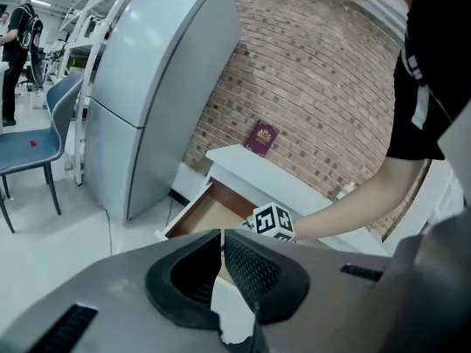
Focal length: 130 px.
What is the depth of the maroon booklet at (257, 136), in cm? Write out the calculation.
Actual size ≈ 17.1 cm
Edge pixels: (250, 132), (272, 144)
Apparent size = √((272 − 250)² + (144 − 132)²) = 25 px
Distance = focal length × actual size / apparent size = 130 × 17.1 / 25 = 88.9 cm
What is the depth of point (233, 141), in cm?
96.7
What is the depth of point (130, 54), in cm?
40.3
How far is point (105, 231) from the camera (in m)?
0.62
